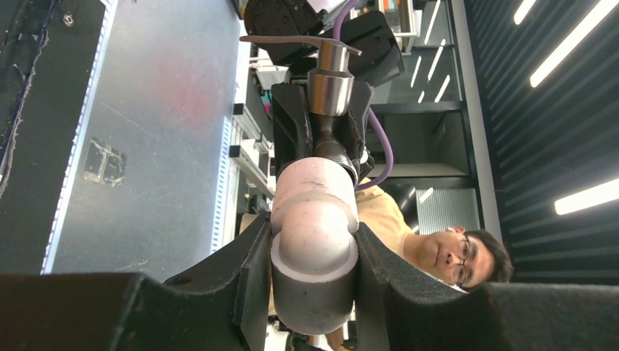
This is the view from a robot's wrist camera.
Let me know whether the point at (547,129) is farther from the camera than 600 centimetres.

no

how far behind the point at (559,202), depth-wise, is the point at (445,96)?

146.3 centimetres

Compute the depth of the point at (150,13) in camera coordinates.

43.5 centimetres

